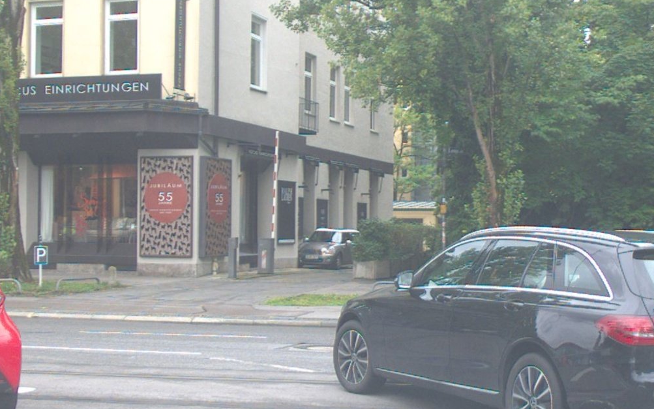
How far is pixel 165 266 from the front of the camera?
30721 millimetres

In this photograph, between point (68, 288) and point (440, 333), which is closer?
point (440, 333)

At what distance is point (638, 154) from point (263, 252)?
11512mm

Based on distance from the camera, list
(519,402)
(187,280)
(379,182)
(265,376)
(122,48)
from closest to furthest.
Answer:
1. (519,402)
2. (265,376)
3. (187,280)
4. (122,48)
5. (379,182)

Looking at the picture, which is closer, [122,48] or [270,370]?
[270,370]

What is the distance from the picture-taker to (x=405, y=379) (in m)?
9.00

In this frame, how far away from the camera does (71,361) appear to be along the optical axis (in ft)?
39.0

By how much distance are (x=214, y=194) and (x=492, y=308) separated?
2349 cm

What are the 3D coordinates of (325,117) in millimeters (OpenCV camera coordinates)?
(-53, -3352, 42440)

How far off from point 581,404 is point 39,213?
92.5 ft

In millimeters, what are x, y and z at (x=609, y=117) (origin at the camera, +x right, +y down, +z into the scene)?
(7031, -2054, 25908)

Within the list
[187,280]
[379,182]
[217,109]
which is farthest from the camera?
[379,182]

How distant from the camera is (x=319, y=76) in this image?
42.1 metres

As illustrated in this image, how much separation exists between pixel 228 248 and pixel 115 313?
1157cm

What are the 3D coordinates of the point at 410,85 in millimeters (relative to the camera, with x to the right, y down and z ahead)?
(1969, -2675, 24778)

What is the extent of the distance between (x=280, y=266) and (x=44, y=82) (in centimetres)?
969

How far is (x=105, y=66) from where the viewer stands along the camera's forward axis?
104 feet

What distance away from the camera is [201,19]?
1199 inches

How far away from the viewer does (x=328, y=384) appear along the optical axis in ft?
33.4

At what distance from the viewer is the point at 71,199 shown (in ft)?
131

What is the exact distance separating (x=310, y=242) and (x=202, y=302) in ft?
53.7

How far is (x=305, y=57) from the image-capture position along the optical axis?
40535 millimetres

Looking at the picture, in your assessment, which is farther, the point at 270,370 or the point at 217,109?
the point at 217,109
